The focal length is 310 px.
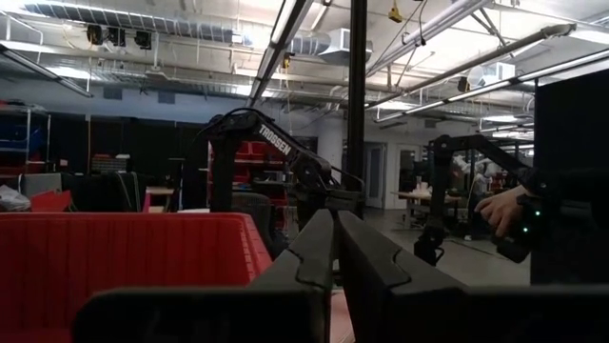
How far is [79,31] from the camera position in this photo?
4.716m

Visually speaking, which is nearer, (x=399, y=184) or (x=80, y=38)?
(x=80, y=38)

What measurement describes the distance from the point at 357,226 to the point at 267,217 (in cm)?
260.2

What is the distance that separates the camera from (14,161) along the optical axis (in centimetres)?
462.8

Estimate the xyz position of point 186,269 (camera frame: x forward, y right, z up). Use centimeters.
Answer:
(59.5, -23.4, -18.3)

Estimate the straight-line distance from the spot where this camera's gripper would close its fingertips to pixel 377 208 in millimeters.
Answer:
6642

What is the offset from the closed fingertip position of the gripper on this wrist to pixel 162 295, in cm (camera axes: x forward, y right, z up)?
(-7.4, -2.7, 0.5)

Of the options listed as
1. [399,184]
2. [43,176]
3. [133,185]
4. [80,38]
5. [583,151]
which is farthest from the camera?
[399,184]

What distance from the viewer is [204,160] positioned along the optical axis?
206.17 inches

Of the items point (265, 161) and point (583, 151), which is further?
point (265, 161)

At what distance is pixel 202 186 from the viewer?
5147 mm

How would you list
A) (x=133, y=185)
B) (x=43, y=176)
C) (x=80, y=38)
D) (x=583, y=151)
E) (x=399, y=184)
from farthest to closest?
1. (x=399, y=184)
2. (x=80, y=38)
3. (x=43, y=176)
4. (x=583, y=151)
5. (x=133, y=185)

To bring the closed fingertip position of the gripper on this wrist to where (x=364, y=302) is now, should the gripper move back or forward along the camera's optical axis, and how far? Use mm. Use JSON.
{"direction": "back", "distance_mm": 34}

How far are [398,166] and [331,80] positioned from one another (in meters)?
2.305

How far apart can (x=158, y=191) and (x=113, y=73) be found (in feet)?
7.246

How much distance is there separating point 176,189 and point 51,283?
4.806 m

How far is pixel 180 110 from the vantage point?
5.623 metres

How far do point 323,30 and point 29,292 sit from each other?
14.347ft

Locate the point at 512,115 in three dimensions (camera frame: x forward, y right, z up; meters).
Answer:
(6.249, 4.212, 1.201)

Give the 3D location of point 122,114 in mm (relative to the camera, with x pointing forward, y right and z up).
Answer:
(5356, -3226, 1045)

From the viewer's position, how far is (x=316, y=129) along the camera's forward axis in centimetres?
623.8

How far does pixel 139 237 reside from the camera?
22.71 inches

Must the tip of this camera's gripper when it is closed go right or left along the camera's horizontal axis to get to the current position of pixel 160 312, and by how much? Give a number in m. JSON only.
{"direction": "left", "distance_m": 0.027}

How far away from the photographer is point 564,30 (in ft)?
10.398

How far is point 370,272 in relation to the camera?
0.069m

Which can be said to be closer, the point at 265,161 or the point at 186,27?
the point at 186,27

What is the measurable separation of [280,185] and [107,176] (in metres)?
3.571
